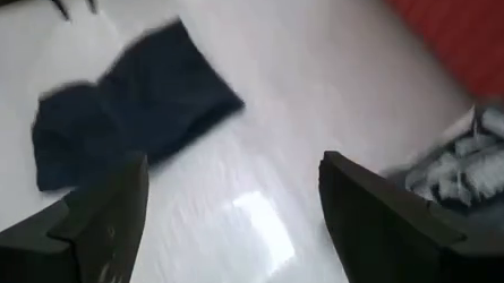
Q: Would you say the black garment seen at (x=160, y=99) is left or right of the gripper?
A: left
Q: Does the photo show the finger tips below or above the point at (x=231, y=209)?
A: above
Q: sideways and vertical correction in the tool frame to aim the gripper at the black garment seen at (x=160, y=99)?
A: 71 mm left; 124 mm down
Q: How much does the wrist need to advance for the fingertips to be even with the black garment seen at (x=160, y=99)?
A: approx. 416 mm
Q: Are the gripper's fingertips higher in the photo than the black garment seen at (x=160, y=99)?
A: no
